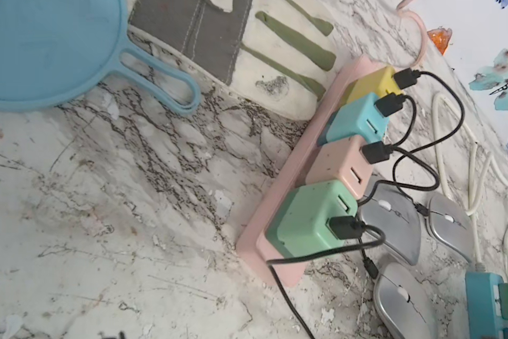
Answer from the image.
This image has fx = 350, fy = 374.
If a gripper meant to grasp the rightmost of the pink power strip @ (x=277, y=188) or the dustpan @ (x=23, y=13) in the image slipped onto the other one, which did it end up grasping? the dustpan
If the dustpan @ (x=23, y=13) were slid straight up to the top edge of the photo, would it still be in the left half? yes
Is the claim 'the dustpan @ (x=23, y=13) is nearer the camera than the pink power strip @ (x=277, y=188)' true? yes
Applying a synthetic depth-of-field filter focused right near the lens, which would lose more detail, the pink power strip @ (x=277, y=188) or the dustpan @ (x=23, y=13)? the pink power strip
